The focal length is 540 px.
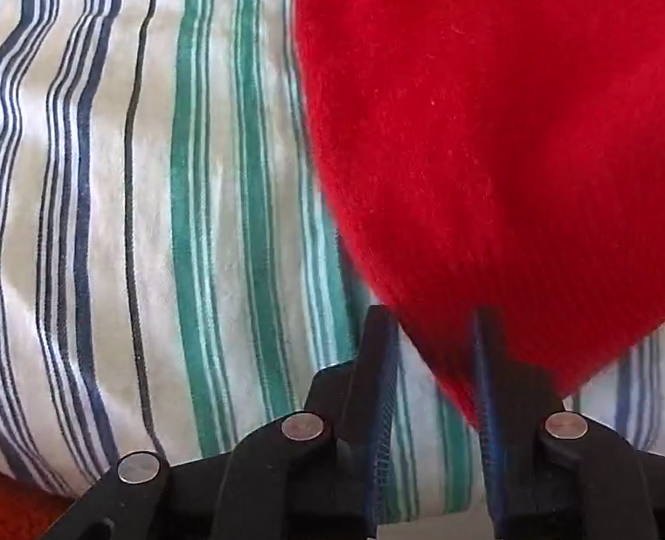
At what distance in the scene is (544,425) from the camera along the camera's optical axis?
0.262 ft

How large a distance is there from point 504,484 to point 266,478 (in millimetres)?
35

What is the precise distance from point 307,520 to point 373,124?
0.346ft

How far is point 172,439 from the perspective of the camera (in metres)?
0.14

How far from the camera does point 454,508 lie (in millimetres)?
151

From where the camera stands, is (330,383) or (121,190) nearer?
(330,383)

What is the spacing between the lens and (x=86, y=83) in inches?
6.03

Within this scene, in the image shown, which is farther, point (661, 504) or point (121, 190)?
point (121, 190)

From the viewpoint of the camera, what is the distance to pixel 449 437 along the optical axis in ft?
0.46

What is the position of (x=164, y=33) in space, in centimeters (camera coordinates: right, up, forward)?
(-5.7, 7.4, 15.8)

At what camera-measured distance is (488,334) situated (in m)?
0.11

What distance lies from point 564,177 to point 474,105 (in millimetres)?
33

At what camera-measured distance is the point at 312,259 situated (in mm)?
145

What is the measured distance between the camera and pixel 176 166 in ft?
0.49

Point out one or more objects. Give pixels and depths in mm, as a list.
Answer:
- sweater (578, 60): 149 mm

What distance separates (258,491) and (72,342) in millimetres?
90

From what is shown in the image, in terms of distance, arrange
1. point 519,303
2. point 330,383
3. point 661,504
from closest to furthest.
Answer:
point 661,504, point 330,383, point 519,303

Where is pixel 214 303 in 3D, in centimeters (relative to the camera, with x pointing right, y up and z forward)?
(-3.2, -0.9, 14.2)
